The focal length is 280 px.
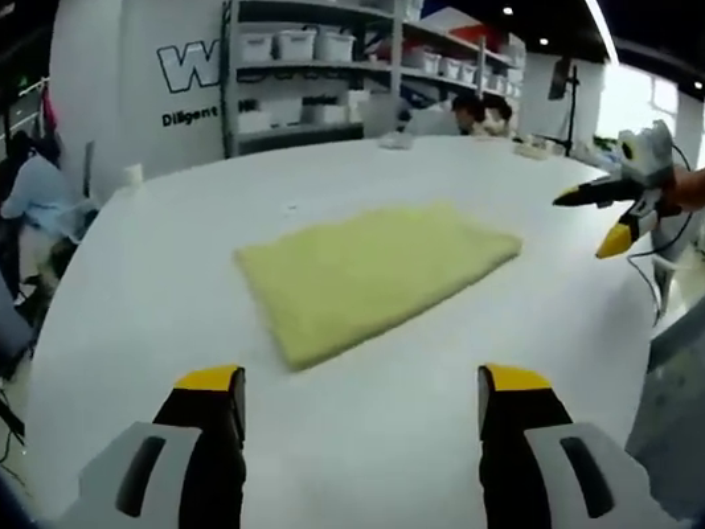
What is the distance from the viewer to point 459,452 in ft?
0.51

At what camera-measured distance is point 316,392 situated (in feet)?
0.68

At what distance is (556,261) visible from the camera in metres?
0.36

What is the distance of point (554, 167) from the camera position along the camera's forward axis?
99.2 centimetres

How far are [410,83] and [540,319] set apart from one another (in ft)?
11.61

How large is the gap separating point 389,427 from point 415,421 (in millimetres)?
20

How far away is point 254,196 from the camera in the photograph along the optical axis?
565 mm

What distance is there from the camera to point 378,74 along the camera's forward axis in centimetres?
260.3

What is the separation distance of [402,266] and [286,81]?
2659mm

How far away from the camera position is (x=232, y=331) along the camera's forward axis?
25.5 centimetres

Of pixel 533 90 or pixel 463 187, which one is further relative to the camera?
pixel 533 90

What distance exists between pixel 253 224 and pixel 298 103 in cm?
214.7

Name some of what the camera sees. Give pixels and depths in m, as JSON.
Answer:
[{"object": "garment", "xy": [371, 274], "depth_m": 0.328}, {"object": "white table", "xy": [377, 455], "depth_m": 0.161}]

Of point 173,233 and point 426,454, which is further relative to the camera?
point 173,233

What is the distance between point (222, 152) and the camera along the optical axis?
2235mm

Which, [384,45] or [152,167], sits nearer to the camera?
[152,167]

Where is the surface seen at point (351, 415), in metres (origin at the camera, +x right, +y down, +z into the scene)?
(-0.002, 0.113, 0.189)

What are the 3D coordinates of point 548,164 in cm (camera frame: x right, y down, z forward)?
(92.1, -45.6, 102.8)
